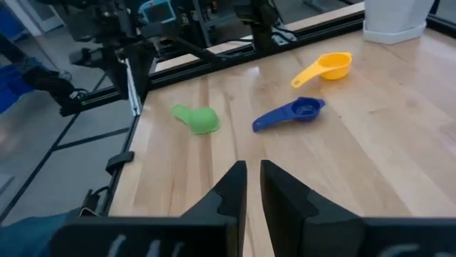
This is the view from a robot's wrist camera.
Query: After a horizontal flip of the image, would the green cup at 200,118 sit on the left side of the yellow cup at 330,67?
Result: no
Query: To slide the green cup at 200,118 away from the yellow cup at 330,67, which way do I push it, right or left, from the camera's view?
Result: left
Query: With y measured upward from the image's bottom edge, which of the yellow cup at 330,67 or the green cup at 200,118 comes first when sorting by y ascending?
Result: the green cup
